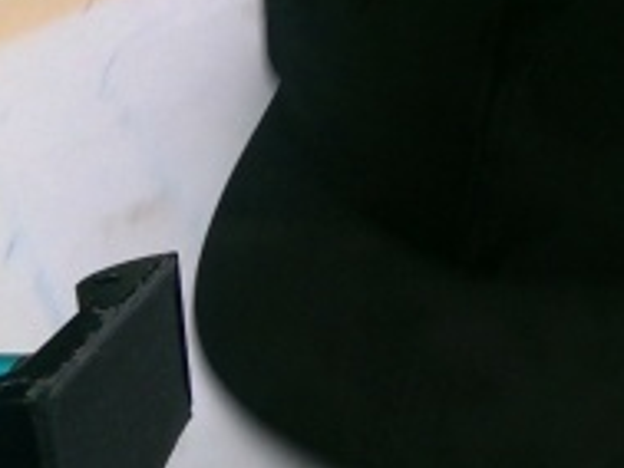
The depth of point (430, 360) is 19.5 centimeters.
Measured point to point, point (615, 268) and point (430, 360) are 5.9 centimeters apart.
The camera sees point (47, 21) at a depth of 35.2 centimeters.
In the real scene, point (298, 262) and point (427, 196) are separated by 4.4 centimeters, point to point.
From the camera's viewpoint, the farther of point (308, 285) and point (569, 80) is point (308, 285).
